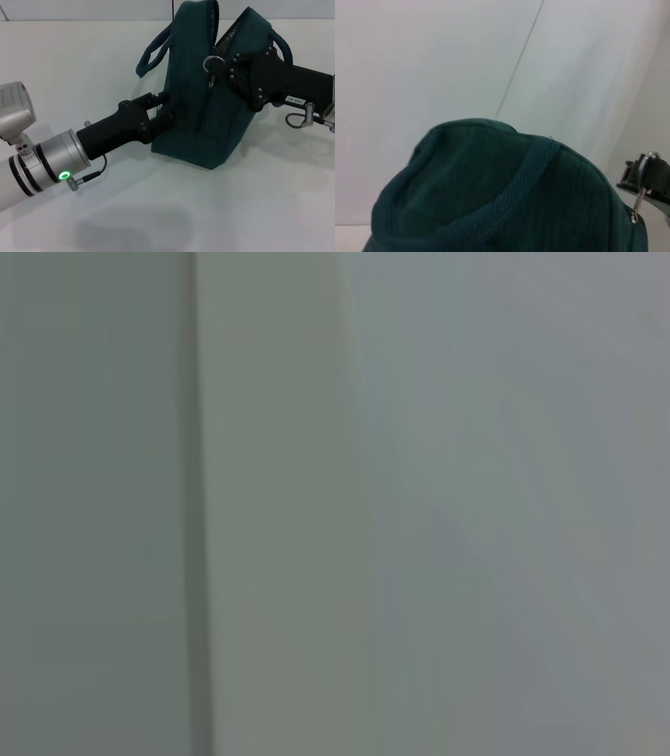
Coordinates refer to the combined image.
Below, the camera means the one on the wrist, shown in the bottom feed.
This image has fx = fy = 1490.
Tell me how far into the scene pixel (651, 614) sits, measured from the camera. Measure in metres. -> Pixel (651, 614) sits about 0.761m away.
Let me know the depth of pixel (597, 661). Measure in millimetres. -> It's 802mm away.
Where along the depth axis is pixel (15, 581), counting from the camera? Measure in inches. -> The depth is 54.3in.
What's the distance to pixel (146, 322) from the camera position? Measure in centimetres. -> 145.6cm or so.
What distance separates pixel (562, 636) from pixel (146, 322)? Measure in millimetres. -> Estimated: 739mm.
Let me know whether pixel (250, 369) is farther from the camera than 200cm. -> No
